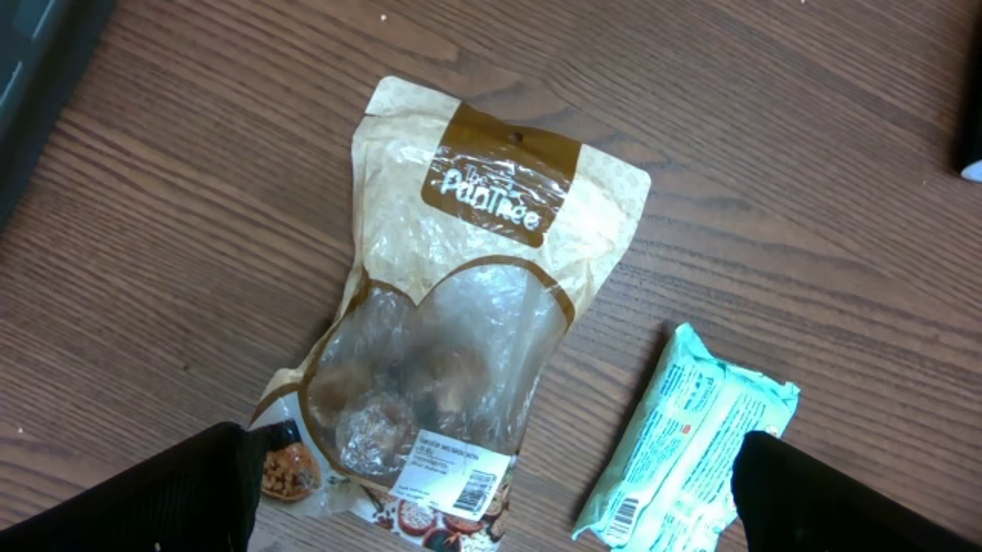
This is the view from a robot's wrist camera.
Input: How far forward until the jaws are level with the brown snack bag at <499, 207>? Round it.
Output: 17 centimetres.
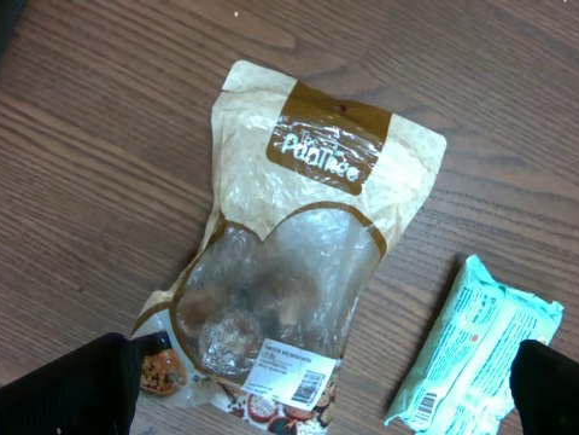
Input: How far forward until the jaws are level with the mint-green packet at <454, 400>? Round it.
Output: 11 centimetres.
